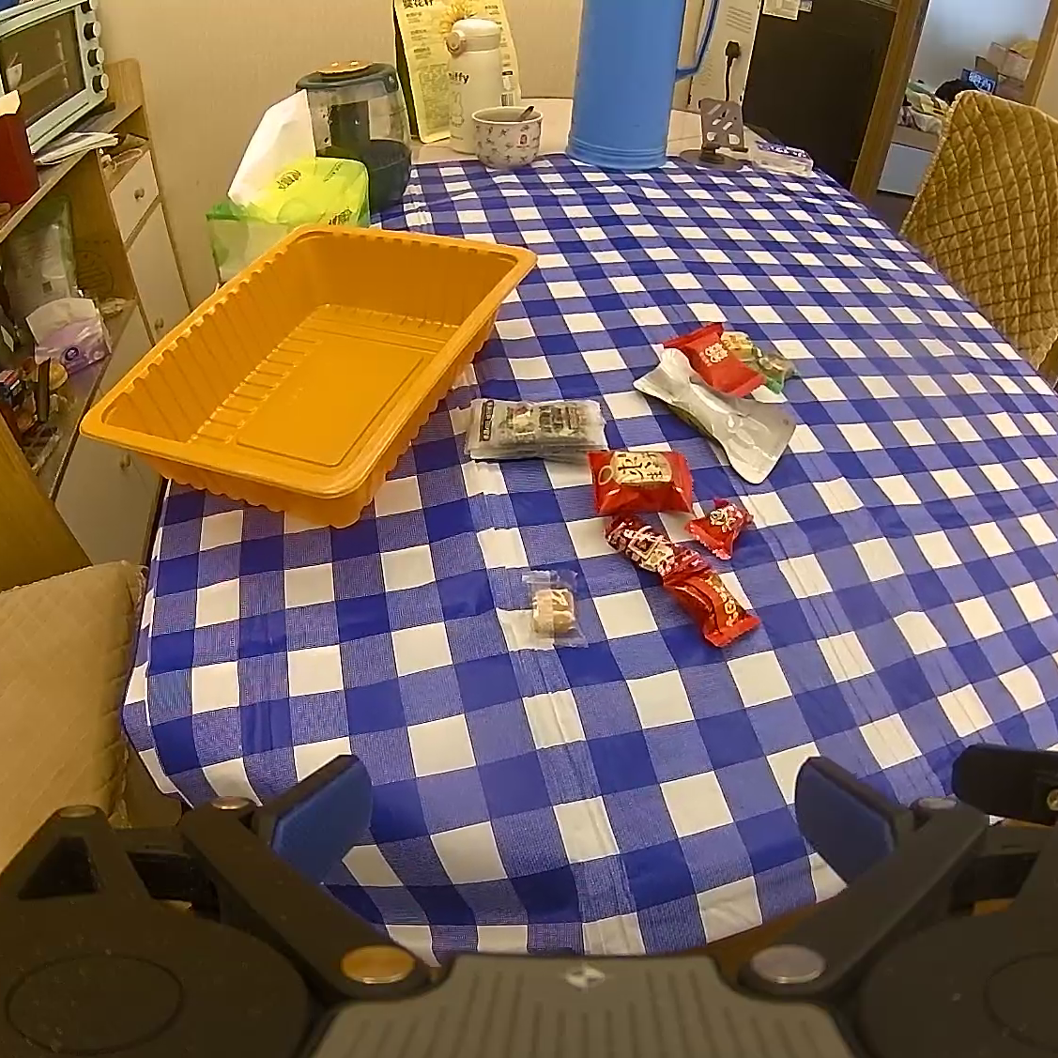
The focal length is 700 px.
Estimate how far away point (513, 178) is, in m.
0.710
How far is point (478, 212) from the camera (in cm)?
64.6
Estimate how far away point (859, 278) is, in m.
0.644
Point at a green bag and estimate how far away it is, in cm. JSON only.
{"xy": [322, 188], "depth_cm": 53.2}
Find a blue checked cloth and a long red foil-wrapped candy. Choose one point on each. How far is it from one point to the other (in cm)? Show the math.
Blue checked cloth: pixel (948, 565), depth ≈ 41.4 cm
Long red foil-wrapped candy: pixel (630, 481), depth ≈ 39.0 cm
Difference in the image plane ≈ 21.7 cm
Depth difference = 41.4 - 39.0 = 2.4 cm
Total distance = √(difference in the image plane² + depth difference²) = √(21.7² + 2.4²) = 21.8 cm
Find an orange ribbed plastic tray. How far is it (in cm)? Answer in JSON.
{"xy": [291, 391], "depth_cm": 45.8}
